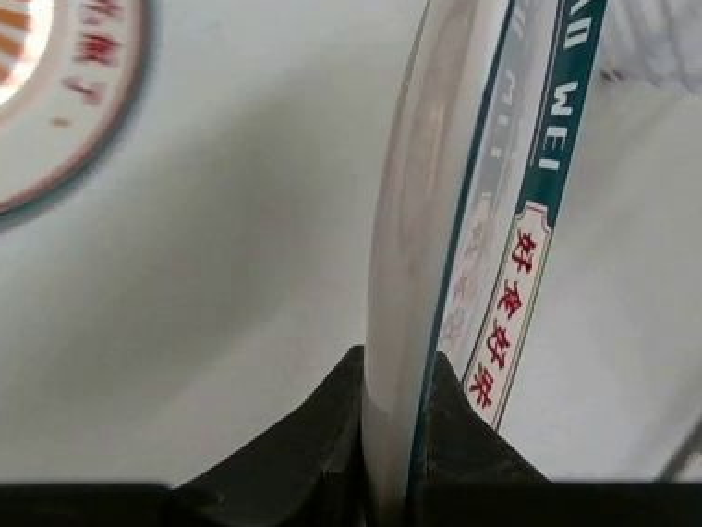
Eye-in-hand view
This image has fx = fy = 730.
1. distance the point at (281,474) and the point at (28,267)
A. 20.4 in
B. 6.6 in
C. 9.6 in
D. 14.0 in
C. 9.6 in
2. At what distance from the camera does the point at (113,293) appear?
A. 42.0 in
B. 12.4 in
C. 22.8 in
B. 12.4 in
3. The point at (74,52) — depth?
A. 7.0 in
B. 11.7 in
B. 11.7 in
